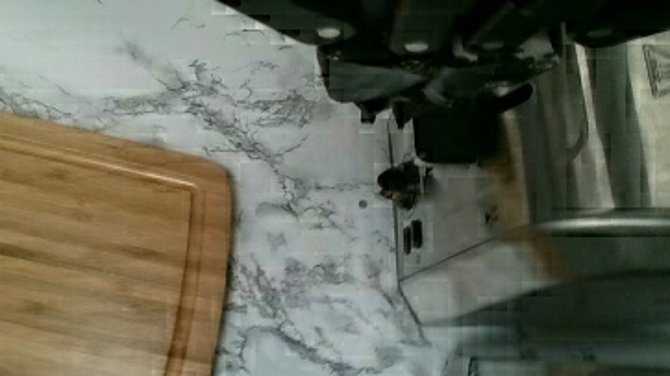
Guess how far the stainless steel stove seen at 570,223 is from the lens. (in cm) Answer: about 21.6 cm
